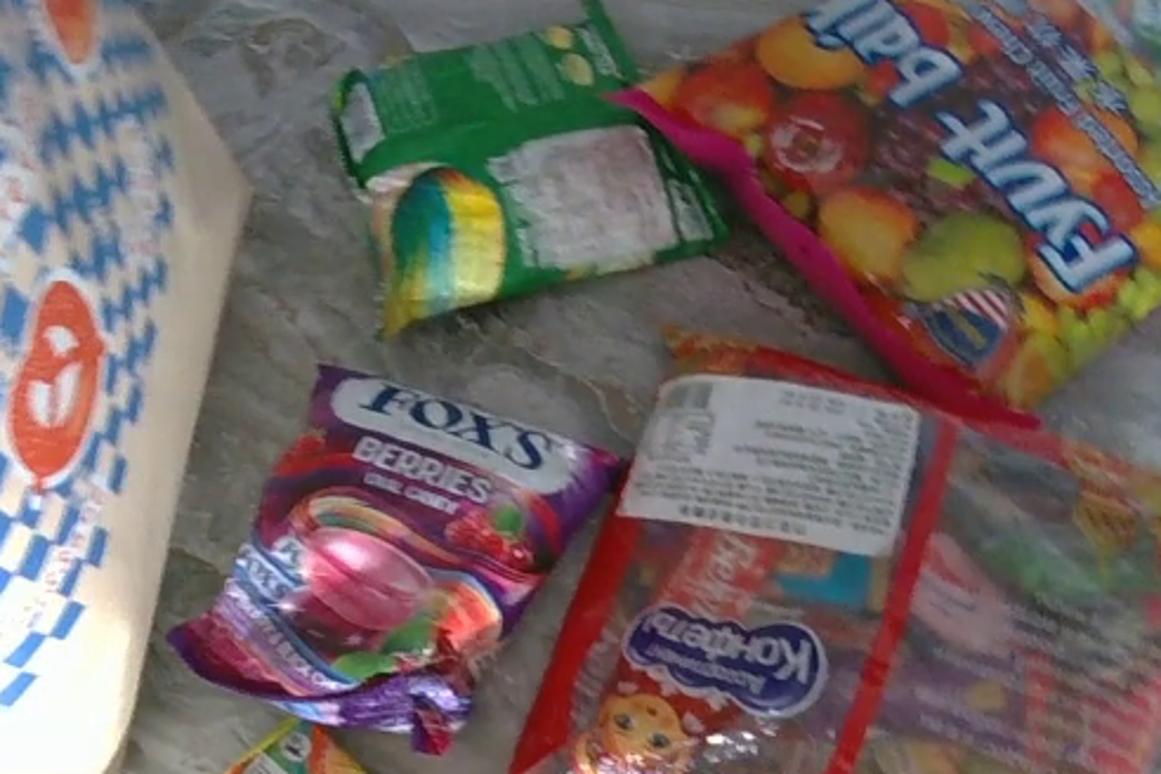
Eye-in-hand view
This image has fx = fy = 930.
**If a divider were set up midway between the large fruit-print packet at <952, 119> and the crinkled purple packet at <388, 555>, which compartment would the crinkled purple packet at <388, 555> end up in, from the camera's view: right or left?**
Left

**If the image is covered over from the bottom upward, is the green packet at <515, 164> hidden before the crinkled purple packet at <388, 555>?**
No

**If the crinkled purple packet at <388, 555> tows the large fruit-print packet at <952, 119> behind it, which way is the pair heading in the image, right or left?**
Left

